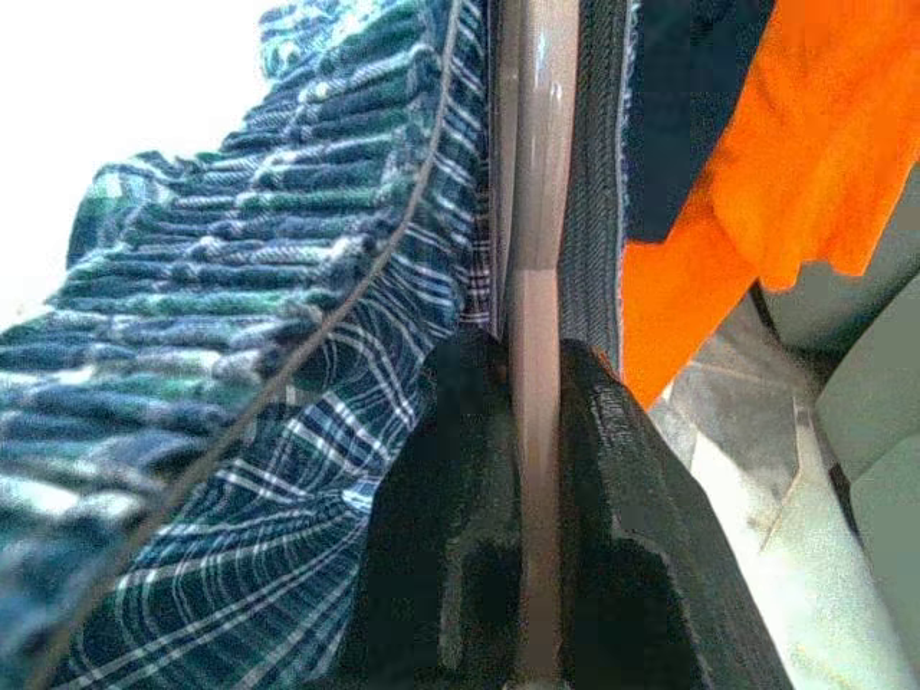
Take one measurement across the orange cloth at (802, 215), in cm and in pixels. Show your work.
Actual size ≈ 16.4 cm
Edge pixels: (711, 159), (870, 257)
Size in pixels = sqrt((870 - 711)^2 + (257 - 159)^2) = 187 px
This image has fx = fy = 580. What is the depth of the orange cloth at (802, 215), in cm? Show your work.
Depth = focal length * actual size / size in pixels = 580 * 16.4 / 187 = 50.9 cm
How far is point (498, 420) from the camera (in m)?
0.070
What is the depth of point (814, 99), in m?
0.468
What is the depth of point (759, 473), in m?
0.948
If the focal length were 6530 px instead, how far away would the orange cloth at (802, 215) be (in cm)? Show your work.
Depth = focal length * actual size / size in pixels = 6530 * 16.4 / 187 = 572.7 cm
